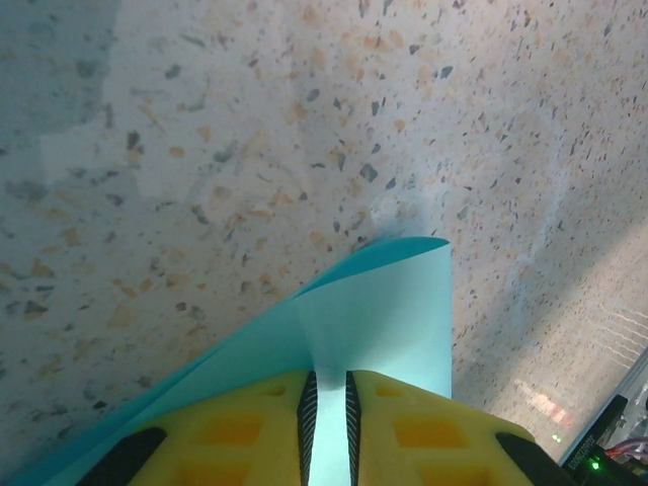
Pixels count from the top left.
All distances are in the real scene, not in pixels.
Question: How far is it from the spot at (548, 235) over to the spot at (97, 375)? A rough figure will do.
Answer: It's about 153 millimeters.

Question: Estimate the real-world distance between the spot at (141, 33) and the spot at (80, 298). A rough figure will do.
Answer: I'd say 36 millimeters.

Question: Which is closer to the camera if you compare the spot at (97, 375) and the spot at (409, 219)?
Answer: I'd say the spot at (97, 375).

Question: What's the depth to the spot at (570, 383)? A rough figure will do.
Answer: It's about 271 millimeters away.

Question: Find the depth of the spot at (80, 298). A rough figure will do.
Answer: Roughly 55 millimeters.

